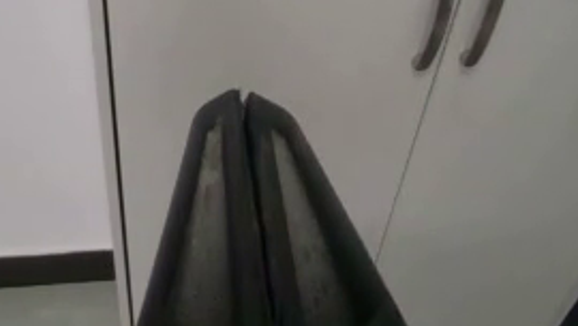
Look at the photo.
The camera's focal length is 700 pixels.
is point (420, 134) behind point (46, 125) depth-wise
no
Does point (287, 76) lie farther from the camera than point (442, 230)?
no
Camera-to-point (422, 26) range? Answer in inches. Use a full sentence.
The camera is separated from point (422, 26) by 19.3 in.
Distance of point (292, 54) from the lens? Answer in inches. Use a full sentence.
Measured from the camera, point (292, 54) is 18.8 in away.
For this image, determine the depth of point (384, 71). Answer in inches. Use a full sentence.
From the lens, point (384, 71) is about 20.1 in away.
From point (287, 76), how far is point (46, 125)? Answer in inches. Use a full sentence.
The estimated distance from point (46, 125) to point (287, 76) is 17.1 in.
how far point (420, 134) from point (384, 71)
Answer in inches. Use a full sentence.
Taking depth into account, point (420, 134) and point (384, 71) are 3.1 in apart.
need distance point (292, 54) to point (442, 230)
Answer in inches. Use a full sentence.
Point (292, 54) and point (442, 230) sit about 10.8 in from each other.
